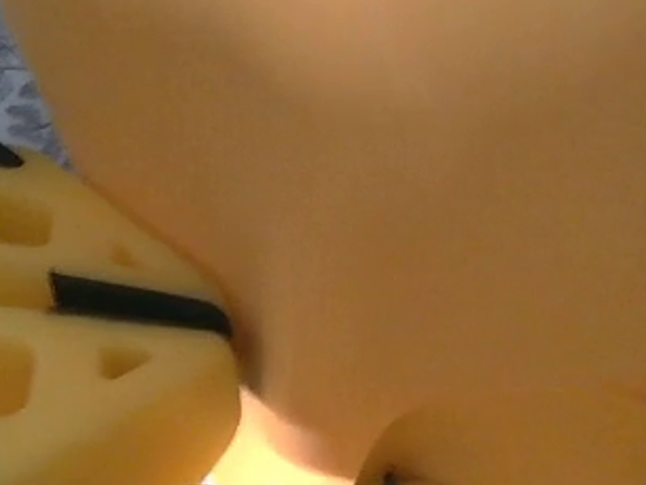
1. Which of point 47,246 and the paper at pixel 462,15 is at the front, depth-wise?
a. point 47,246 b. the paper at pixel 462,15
b
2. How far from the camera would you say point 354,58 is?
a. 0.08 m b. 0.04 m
a
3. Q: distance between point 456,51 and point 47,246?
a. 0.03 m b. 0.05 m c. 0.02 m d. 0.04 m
b
